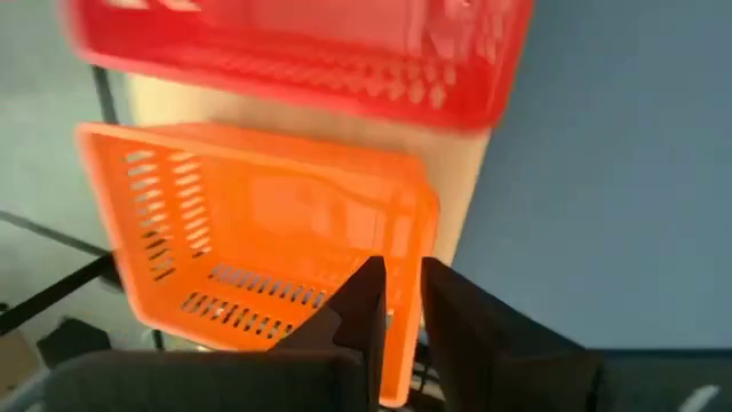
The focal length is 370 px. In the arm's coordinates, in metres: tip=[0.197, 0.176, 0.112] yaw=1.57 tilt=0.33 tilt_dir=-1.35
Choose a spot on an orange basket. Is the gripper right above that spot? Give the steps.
Orange basket: pixel (249, 213)
Spot straight below the gripper: (444, 182)
Gap right in the picture ≈ -0.113 m
Gap up in the picture ≈ -0.030 m
Picture right, in the arm's axes = (cos(yaw), sin(yaw)) = (cos(1.57), sin(1.57)) = (0.001, 1.000)
Picture up, in the arm's axes = (-sin(yaw), cos(yaw)) = (-1.000, 0.001)
Move = gap right × picture right + gap up × picture up = -0.113 × (0.001, 1.000) + (-0.030) × (-1.000, 0.001) = (0.030, -0.113) m
New position = tip + move = (0.197, 0.176) + (0.030, -0.113) = (0.227, 0.063) m
Distance to move = √(0.030² + (-0.113)²) = 0.117 m
Lined up (within 0.02 m)? 0.117 ≥ 0.02, so no
